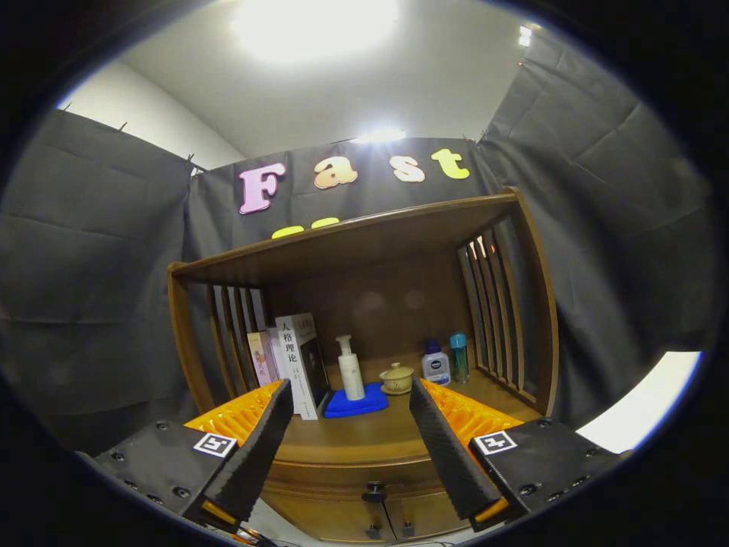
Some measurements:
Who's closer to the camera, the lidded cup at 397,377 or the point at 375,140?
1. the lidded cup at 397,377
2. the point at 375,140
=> 1.
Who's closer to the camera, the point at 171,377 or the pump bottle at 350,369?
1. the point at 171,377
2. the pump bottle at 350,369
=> 2.
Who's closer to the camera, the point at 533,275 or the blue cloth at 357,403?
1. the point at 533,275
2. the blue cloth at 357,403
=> 1.
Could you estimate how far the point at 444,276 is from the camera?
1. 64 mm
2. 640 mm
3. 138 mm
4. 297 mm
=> 2.
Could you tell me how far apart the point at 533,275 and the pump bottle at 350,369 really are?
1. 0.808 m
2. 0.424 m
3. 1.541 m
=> 2.
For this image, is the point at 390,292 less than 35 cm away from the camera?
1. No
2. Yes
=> 1.
